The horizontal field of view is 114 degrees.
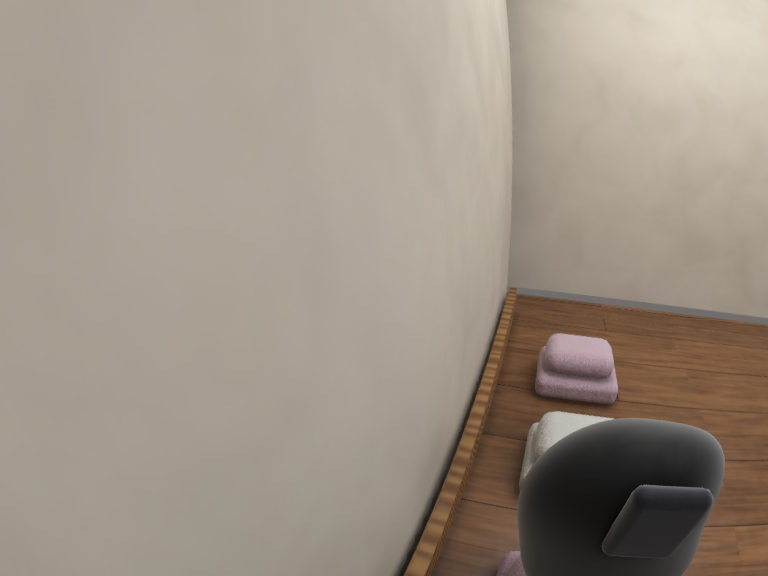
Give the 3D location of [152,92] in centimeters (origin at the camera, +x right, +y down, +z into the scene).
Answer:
(-10.8, -9.1, 14.1)

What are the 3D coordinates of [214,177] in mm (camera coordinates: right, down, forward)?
(-92, -60, 189)

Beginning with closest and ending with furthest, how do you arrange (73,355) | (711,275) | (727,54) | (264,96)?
(73,355)
(264,96)
(727,54)
(711,275)

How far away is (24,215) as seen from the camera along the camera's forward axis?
9.7 cm

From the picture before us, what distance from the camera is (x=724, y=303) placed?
5.548 feet

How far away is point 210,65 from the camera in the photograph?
0.551 feet

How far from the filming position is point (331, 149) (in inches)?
11.51

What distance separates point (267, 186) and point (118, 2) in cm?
14.4

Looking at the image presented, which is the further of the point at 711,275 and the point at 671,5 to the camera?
the point at 711,275

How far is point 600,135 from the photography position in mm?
1711

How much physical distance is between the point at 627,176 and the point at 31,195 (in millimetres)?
2250

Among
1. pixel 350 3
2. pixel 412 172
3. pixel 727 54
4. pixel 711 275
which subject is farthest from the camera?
pixel 711 275

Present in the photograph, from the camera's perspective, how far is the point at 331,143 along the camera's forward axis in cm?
29.1

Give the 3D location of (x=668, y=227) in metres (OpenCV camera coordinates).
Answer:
(1.583, -0.337, 1.721)

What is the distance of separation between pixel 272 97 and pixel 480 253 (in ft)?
2.873

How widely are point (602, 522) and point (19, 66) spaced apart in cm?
56.8

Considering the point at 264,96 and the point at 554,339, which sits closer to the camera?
the point at 264,96

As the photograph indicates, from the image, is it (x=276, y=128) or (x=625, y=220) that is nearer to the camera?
(x=276, y=128)

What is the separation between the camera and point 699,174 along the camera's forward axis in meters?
1.533

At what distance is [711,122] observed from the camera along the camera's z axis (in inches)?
54.85

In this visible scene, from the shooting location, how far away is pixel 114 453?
0.461 feet

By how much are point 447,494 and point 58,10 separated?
1.015m

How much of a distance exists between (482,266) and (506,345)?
2.318 ft
